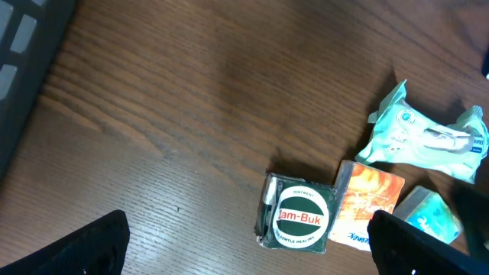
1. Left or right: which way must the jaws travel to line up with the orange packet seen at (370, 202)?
Right
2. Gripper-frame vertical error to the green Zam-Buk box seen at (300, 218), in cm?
Down: 8.5 cm
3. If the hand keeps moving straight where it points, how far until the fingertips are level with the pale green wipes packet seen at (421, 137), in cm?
11.9 cm
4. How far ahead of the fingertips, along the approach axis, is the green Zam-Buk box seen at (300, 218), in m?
0.092 m
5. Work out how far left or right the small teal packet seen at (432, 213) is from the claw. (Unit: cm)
Right: 16.6 cm
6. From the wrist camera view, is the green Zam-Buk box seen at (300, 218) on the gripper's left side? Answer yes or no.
No
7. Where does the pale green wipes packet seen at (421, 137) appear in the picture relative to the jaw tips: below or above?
Above
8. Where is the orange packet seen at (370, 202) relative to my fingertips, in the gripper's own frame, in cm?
Right: 11.2 cm / down: 7.7 cm / forward: 10.2 cm
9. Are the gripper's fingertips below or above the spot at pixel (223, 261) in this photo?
Above
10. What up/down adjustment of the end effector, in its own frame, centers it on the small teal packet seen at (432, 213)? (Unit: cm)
Down: 8.5 cm
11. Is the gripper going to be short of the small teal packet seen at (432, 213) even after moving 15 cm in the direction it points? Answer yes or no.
No
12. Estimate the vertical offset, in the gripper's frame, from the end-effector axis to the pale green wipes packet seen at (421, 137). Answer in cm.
Down: 2.0 cm
